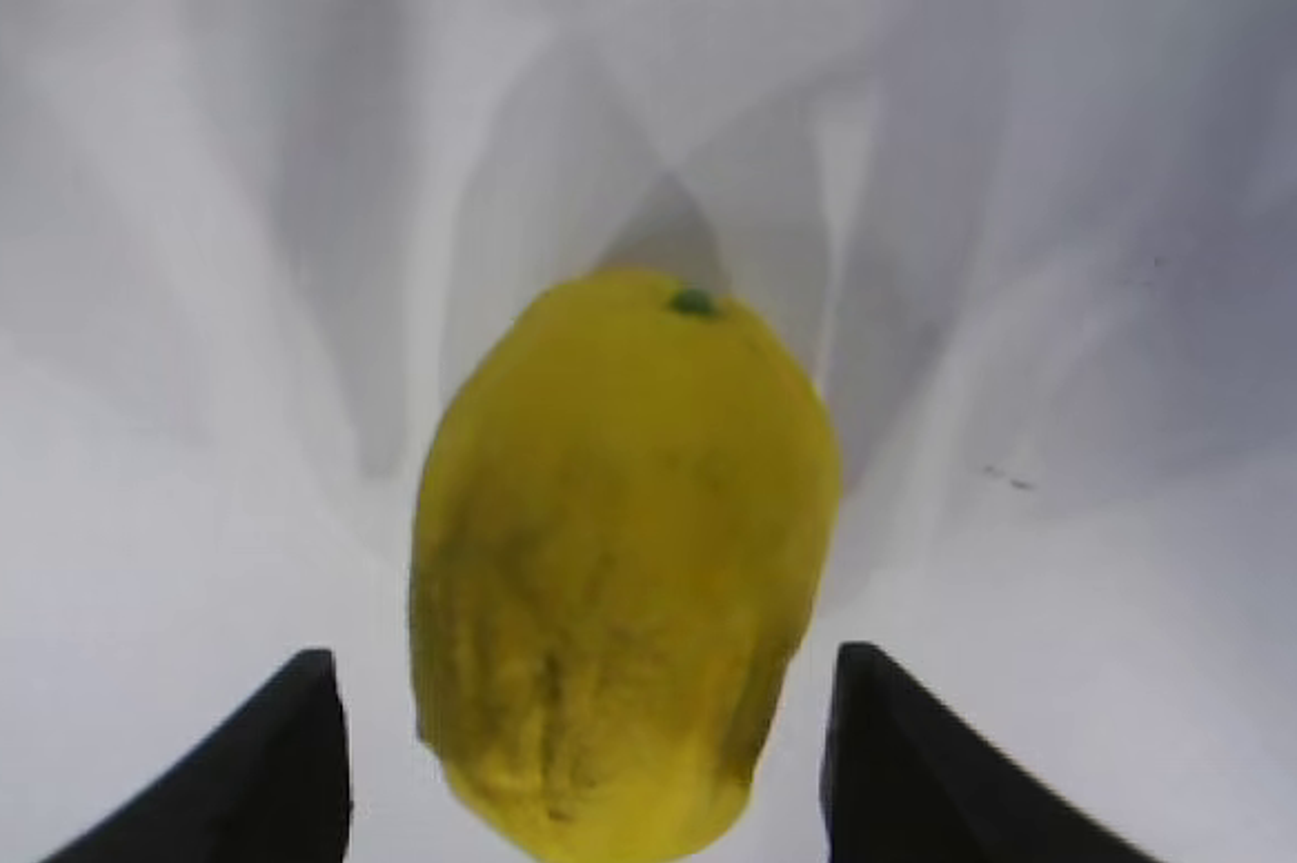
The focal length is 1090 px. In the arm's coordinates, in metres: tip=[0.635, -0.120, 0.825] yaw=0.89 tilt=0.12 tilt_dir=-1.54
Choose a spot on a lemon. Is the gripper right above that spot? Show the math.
Lemon: at (617, 568)
Going straight down, the gripper lands at: (579, 722)
Offset right in the picture ≈ 0.004 m
Offset up in the picture ≈ 0.027 m
Picture right, in the arm's axes = (cos(yaw), sin(yaw)) = (cos(0.89), sin(0.89)) = (0.629, 0.777)
Picture up, in the arm's axes = (-sin(yaw), cos(yaw)) = (-0.777, 0.629)
Move = offset right · picture right + offset up · picture up = 0.004 · (0.629, 0.777) + 0.027 · (-0.777, 0.629) = (-0.018, 0.020) m
Goal = tip + move = (0.635, -0.120) + (-0.018, 0.020) = (0.617, -0.100) m
Length of the move = √((-0.018)² + 0.020²) = 0.027 m
Lined up (within 0.02 m)? 0.027 ≥ 0.02, so no
